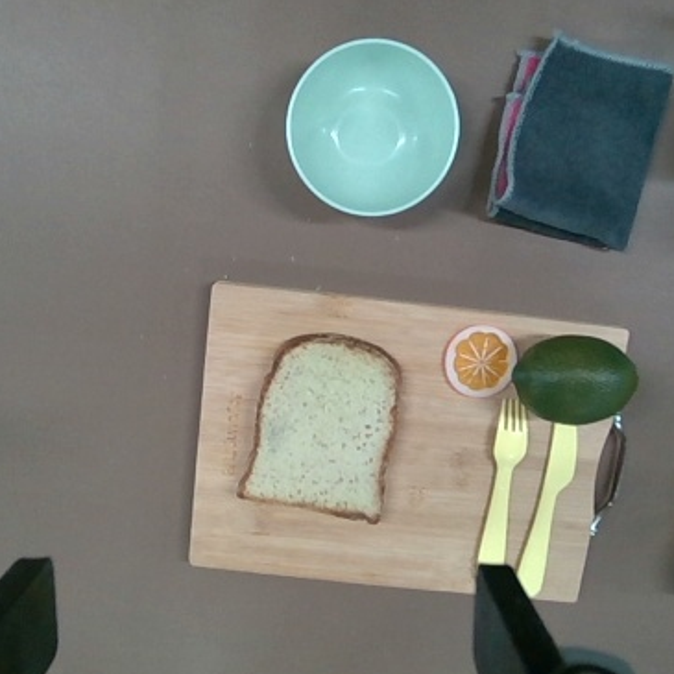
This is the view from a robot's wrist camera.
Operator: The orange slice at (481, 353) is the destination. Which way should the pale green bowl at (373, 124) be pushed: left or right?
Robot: Right
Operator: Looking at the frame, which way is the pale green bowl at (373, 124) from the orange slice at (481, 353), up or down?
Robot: Up
